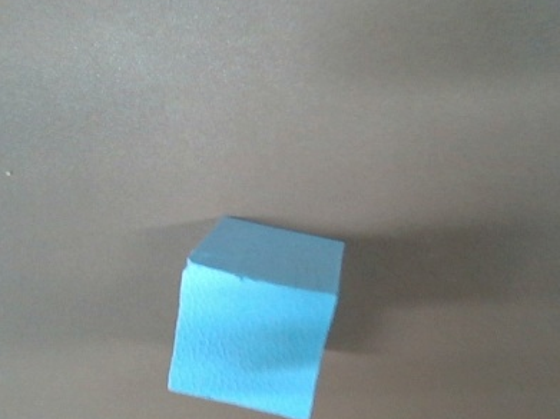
Question: Do you know how wide the blue block is? Answer in centimeters.
Answer: ~5.7 centimeters

